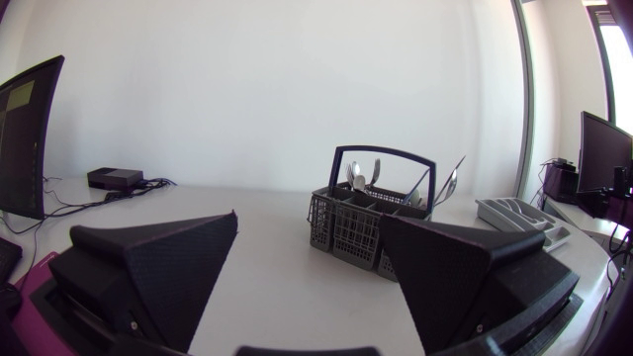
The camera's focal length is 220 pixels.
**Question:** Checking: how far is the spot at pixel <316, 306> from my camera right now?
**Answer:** About 27.7 centimeters

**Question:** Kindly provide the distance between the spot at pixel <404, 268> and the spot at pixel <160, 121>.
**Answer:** About 89.7 centimeters

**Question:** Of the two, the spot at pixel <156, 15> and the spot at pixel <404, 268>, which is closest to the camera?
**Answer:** The spot at pixel <404, 268>

